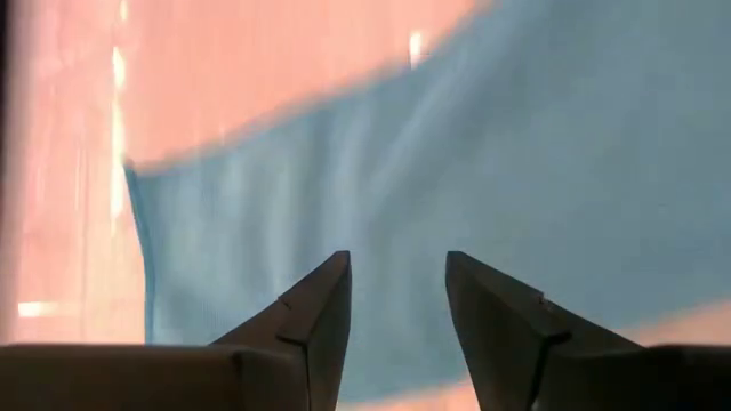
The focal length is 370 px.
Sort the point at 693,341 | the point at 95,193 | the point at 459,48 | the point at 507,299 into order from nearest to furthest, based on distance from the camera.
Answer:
the point at 507,299
the point at 693,341
the point at 459,48
the point at 95,193

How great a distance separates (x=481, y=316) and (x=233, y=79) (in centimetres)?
19.4

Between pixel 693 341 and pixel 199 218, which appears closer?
pixel 693 341

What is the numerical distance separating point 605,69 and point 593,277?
0.09 meters

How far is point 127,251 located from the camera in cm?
22.7

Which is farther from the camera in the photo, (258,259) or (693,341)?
(258,259)

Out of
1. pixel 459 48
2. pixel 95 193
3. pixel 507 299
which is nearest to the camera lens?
pixel 507 299

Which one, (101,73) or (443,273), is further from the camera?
(101,73)

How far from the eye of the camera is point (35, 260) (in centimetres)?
25.2

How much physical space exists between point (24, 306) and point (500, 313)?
318mm

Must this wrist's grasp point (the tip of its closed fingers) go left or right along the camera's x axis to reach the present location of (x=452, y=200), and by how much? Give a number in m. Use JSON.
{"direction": "right", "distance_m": 0.028}

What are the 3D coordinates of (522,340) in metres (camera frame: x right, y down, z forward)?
(0.029, 0.024, 0.068)

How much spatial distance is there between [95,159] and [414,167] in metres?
0.22

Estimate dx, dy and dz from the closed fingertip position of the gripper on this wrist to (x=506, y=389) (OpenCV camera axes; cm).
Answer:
(1.8, 1.8, -3.4)

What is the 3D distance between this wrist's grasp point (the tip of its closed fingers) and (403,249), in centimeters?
6.3

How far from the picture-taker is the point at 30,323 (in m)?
0.25

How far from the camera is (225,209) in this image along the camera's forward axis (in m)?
0.21

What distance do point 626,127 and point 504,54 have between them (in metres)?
0.06

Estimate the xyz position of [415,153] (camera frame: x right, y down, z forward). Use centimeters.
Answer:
(2.2, -2.6, 17.5)

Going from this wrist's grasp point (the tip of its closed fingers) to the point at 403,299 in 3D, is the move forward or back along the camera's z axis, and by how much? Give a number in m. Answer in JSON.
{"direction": "forward", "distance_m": 0.060}

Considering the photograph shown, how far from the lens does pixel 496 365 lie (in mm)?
80

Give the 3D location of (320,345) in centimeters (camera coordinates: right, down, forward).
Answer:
(-0.9, 2.5, 6.8)

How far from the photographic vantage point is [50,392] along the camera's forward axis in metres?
0.04

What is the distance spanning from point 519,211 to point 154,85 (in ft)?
0.75

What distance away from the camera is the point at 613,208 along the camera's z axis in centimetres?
14.7

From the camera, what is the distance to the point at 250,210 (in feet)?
0.66

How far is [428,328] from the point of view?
0.541ft
